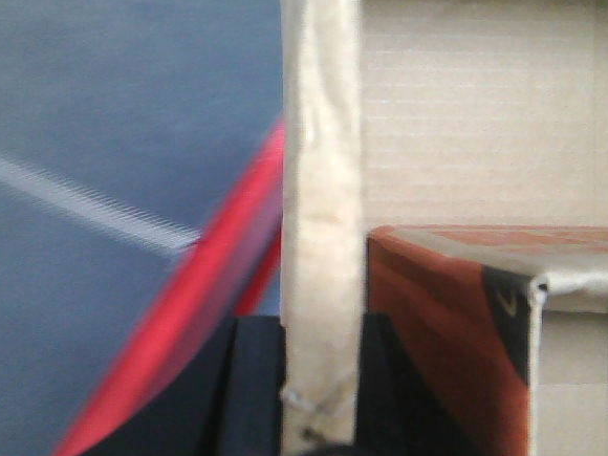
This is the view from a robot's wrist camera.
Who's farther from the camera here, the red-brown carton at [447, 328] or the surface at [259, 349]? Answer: the red-brown carton at [447, 328]
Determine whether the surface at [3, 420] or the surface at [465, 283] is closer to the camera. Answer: the surface at [465, 283]
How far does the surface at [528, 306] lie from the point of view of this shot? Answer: about 10.0 cm
